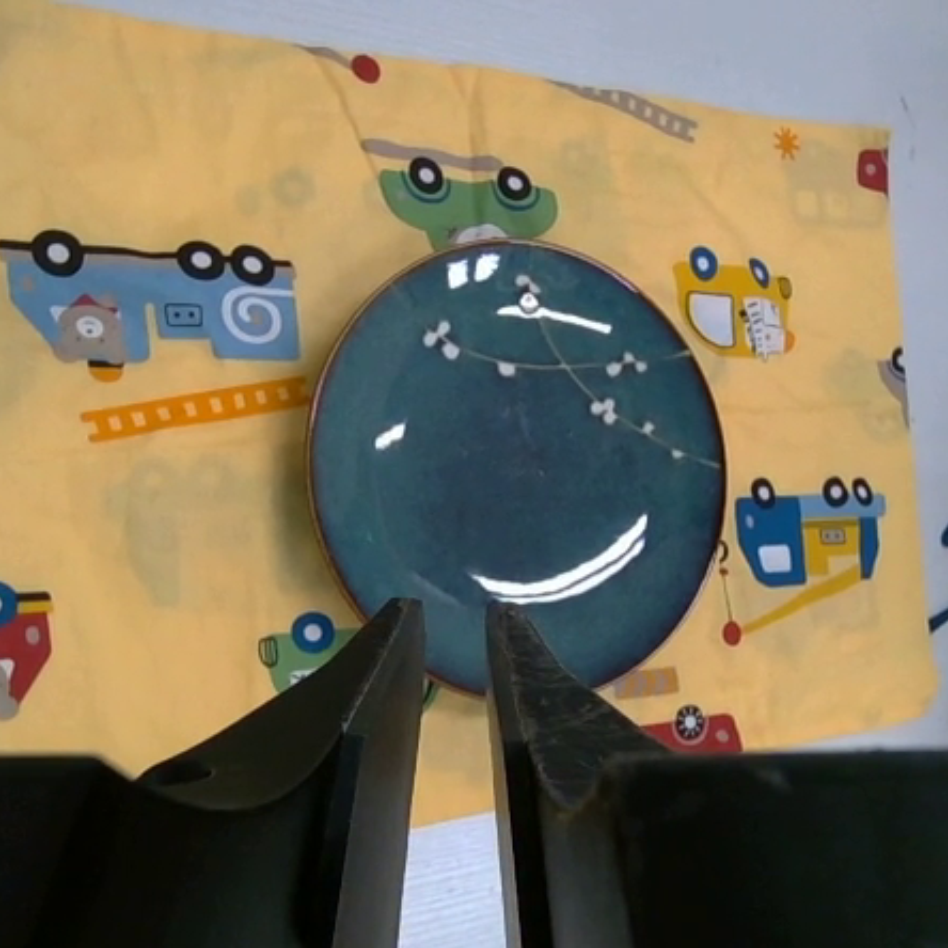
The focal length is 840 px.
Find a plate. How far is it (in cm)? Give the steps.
Position in the image: (515, 432)
Opposite edges: (500, 242), (526, 608)
Apparent span = √((526 − 500)² + (608 − 242)²) = 367 px
True span ≈ 17.2 cm
Depth = focal length × true span ÷ apparent span = 840 × 17.2 ÷ 367 = 39.4 cm
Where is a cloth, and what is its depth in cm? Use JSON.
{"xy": [95, 235], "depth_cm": 34.0}
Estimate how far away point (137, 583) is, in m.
0.341
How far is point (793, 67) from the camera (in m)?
0.500
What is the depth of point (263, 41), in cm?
37.3
